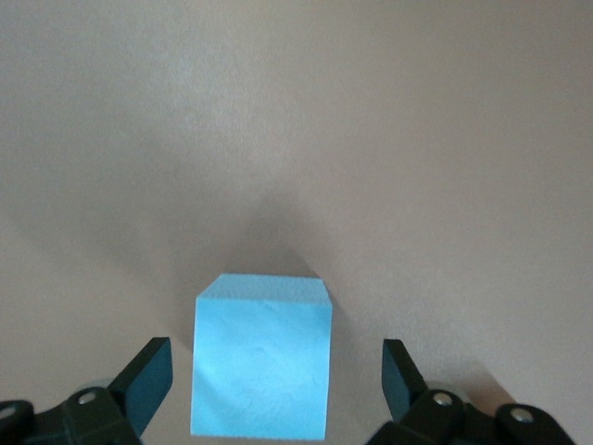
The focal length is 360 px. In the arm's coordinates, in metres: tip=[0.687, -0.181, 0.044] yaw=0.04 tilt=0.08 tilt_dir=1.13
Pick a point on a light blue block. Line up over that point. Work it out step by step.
Light blue block: pixel (262, 334)
Going straight down, the gripper lands at: (276, 362)
Gap right in the image ~ -0.006 m
Gap up in the image ~ 0.016 m
Image right, in the arm's axes = (cos(yaw), sin(yaw)) = (cos(0.04), sin(0.04)) = (0.999, 0.040)
Image up, in the arm's axes = (-sin(yaw), cos(yaw)) = (-0.040, 0.999)
Move = gap right * image right + gap up * image up = -0.006 * (0.999, 0.040) + 0.016 * (-0.040, 0.999) = (-0.007, 0.016) m
Goal = tip + move = (0.687, -0.181) + (-0.007, 0.016) = (0.680, -0.165) m
Length of the move = sqrt((-0.007)**2 + 0.016**2) = 0.017 m
Lined up to begin with (within 0.02 m)? 0.017 < 0.02, so yes
